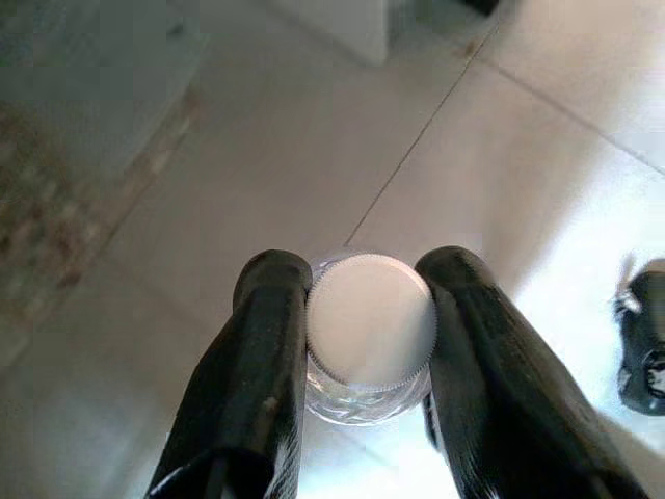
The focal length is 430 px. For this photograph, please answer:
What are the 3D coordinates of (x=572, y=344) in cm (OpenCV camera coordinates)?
(35.6, 14.7, 61.8)

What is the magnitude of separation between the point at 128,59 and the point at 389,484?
0.909 metres

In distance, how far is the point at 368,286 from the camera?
3.38 inches

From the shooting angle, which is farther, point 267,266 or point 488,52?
point 488,52

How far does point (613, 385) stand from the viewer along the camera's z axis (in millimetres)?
613

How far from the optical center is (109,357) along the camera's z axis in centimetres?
81.6

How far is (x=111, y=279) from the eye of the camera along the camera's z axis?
78.9cm

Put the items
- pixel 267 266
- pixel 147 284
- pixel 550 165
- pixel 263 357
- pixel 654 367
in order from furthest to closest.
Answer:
pixel 147 284 > pixel 550 165 > pixel 654 367 > pixel 267 266 > pixel 263 357

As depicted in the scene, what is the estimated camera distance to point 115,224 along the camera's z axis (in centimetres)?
77.7

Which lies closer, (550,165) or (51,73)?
(550,165)

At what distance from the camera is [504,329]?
0.216 ft

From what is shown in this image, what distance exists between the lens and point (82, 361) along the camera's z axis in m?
0.821

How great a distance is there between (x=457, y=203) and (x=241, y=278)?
1.916 ft

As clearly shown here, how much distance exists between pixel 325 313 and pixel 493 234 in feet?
1.950

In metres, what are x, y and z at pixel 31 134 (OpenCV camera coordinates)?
(-0.595, -0.220, 0.824)

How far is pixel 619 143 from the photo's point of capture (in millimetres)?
596

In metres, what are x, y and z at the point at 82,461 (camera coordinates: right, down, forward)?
(-0.503, 0.432, 0.836)

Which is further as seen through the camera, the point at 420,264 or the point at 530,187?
the point at 530,187

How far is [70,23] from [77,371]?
692 millimetres

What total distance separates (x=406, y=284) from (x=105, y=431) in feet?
3.114

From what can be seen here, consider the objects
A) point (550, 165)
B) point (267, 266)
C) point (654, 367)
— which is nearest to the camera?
point (267, 266)

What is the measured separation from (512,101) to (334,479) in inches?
25.97

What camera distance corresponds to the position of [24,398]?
838 millimetres
